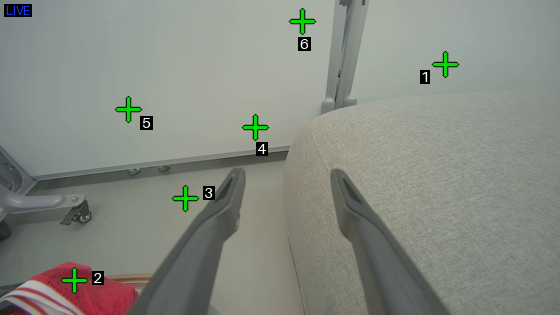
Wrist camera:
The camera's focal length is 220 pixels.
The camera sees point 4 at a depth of 25.7 inches.
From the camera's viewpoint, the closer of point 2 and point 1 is point 2.
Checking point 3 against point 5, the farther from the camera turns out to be point 3.
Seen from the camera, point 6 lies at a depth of 19.5 inches.
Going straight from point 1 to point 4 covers 23.4 inches.
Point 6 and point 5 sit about 19.6 inches from each other.
